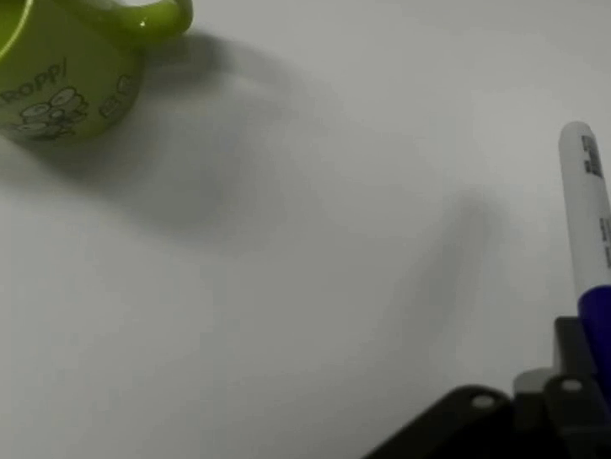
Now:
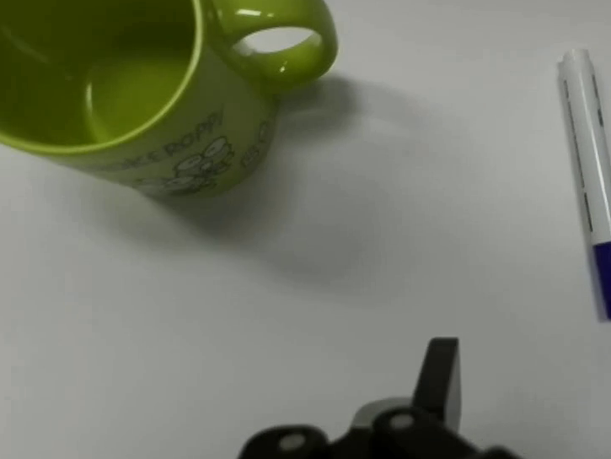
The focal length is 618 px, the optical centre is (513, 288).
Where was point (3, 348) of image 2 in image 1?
out of view
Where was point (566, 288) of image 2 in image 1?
[423, 251]
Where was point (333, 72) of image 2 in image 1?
[197, 30]
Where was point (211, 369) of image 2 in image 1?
[72, 310]
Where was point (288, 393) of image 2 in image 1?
[148, 336]
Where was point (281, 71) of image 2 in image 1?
[141, 25]
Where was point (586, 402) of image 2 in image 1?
[436, 356]
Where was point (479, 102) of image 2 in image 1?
[347, 70]
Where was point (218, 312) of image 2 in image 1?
[80, 256]
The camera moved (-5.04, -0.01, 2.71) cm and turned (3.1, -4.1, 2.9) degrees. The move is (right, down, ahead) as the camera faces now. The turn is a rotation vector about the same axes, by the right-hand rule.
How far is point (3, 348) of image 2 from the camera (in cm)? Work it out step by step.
In image 1: out of view, so can't triangulate
Depth by eye ≈ 27.0 cm
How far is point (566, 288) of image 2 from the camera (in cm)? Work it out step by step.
In image 1: (423, 251)
Lens distortion: small
With the camera's turn undone = (423, 251) rotated by (-3.1, 4.1, -2.9) degrees = (467, 288)
Shift in x = 467 - 566 = -99 px
Pixels from centre = 467 - 513 = -46 px
Depth = (focal length × move right - pixels from centre × move ahead) / shift = (618 × (-5.04) - (-46) × 2.71) / (-99) = (-3114.72 - (-124.66)) / (-99) = -2990.06 / (-99) = 30.2 cm
